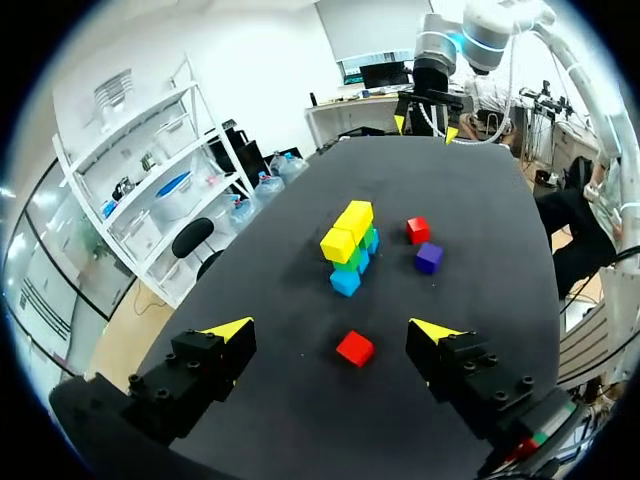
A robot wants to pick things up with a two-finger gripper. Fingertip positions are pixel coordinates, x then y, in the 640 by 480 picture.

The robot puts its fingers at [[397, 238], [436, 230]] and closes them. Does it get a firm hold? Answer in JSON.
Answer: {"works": true}

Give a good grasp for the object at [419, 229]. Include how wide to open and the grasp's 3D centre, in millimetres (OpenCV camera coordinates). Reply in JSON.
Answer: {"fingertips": [[403, 238], [430, 230]], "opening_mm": 53, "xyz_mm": [149, -17, 337]}

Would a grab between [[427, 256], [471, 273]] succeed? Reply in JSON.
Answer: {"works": false, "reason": "finger_hits_object"}

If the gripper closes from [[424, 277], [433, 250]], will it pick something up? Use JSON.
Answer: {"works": true}

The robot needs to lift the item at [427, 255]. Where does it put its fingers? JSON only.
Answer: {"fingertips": [[413, 256], [444, 269]]}

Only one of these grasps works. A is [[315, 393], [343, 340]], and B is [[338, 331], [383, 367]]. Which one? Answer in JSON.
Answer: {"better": "B", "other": "slips"}

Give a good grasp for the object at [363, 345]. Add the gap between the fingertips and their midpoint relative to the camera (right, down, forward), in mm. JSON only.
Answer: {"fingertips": [[340, 340], [374, 364]], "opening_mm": 54, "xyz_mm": [33, 131, 231]}

